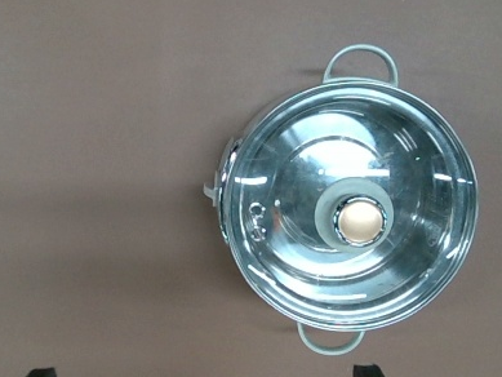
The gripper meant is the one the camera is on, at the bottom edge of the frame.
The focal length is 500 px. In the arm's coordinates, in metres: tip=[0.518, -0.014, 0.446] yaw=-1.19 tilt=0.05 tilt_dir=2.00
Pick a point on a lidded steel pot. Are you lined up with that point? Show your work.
Lidded steel pot: at (349, 220)
Going straight down, the gripper lands at: (243, 212)
Offset right in the image ≈ 0.092 m
Offset up in the image ≈ 0.003 m
Image right, in the arm's axes = (cos(yaw), sin(yaw)) = (cos(-1.19), sin(-1.19)) = (0.372, -0.928)
Image up, in the arm's axes = (-sin(yaw), cos(yaw)) = (0.928, 0.372)
Move = offset right × image right + offset up × image up = 0.092 × (0.372, -0.928) + 0.003 × (0.928, 0.372) = (0.037, -0.084) m
Goal = tip + move = (0.518, -0.014) + (0.037, -0.084) = (0.555, -0.098) m
Length of the move = √(0.037² + (-0.084)²) = 0.092 m
Lined up (within 0.02 m)? 0.092 ≥ 0.02, so no
